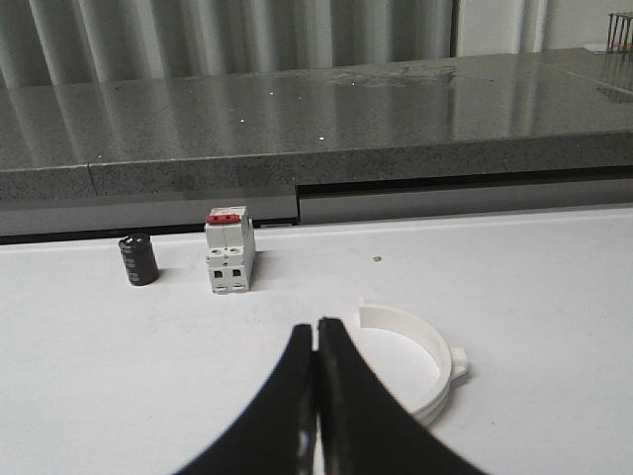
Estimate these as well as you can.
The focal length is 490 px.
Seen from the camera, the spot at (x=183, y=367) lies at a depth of 38.4 cm.
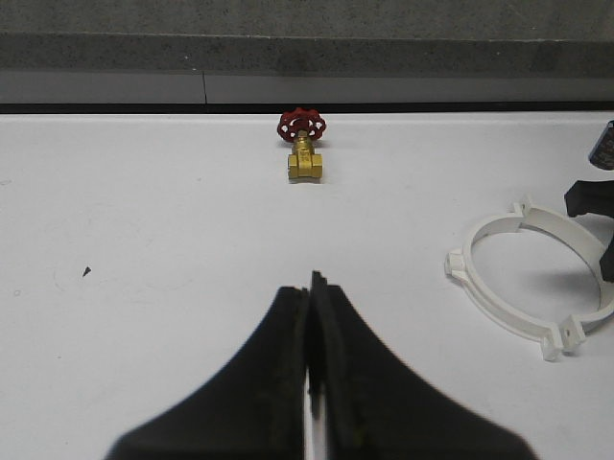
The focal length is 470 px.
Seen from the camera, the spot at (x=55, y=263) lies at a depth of 39.3 cm.
